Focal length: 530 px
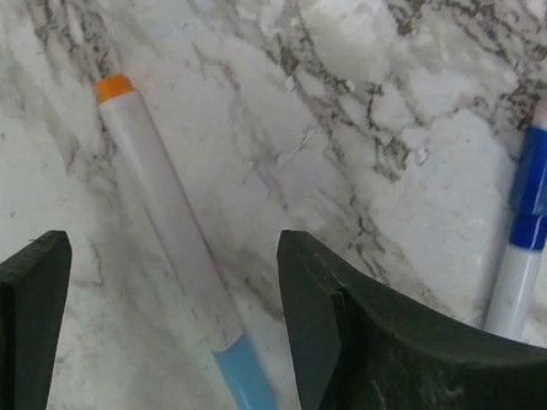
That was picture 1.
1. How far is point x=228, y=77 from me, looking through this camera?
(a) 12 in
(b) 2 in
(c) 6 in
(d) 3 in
(c)
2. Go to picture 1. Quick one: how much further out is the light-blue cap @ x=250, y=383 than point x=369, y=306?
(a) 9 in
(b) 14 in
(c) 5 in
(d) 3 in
(d)
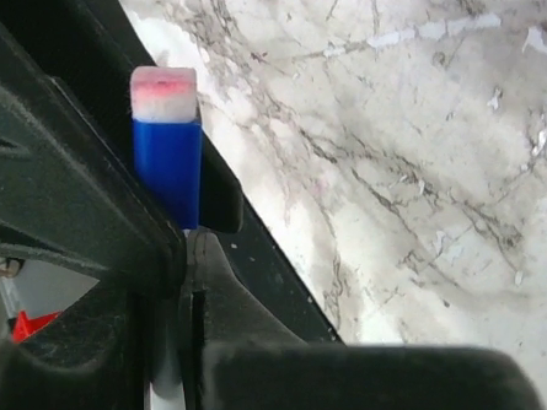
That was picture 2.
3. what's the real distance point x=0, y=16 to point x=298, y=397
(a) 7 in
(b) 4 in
(b)
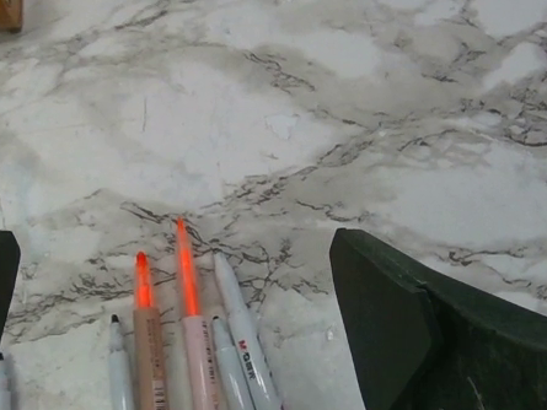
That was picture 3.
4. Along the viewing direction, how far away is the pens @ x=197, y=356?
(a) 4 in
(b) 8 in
(b)
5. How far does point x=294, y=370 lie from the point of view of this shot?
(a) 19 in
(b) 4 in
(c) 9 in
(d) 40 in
(c)
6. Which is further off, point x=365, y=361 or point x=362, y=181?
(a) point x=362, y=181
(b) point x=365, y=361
(a)
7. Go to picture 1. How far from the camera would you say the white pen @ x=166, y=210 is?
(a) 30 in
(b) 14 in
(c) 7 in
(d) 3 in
(c)
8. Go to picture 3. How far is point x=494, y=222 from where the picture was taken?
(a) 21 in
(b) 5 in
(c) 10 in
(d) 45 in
(c)
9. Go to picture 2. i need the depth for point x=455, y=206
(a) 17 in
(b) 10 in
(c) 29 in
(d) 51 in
(b)
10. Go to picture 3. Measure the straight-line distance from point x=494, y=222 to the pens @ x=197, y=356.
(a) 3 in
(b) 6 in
(b)
